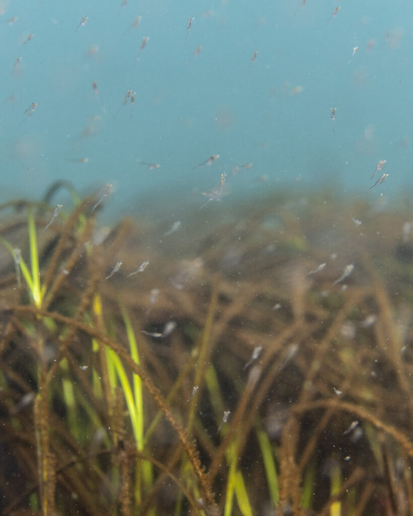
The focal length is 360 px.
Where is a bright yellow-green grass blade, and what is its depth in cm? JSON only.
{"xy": [135, 381], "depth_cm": 17.6}
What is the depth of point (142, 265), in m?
0.24
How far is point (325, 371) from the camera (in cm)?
19.0
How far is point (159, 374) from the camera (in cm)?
18.6
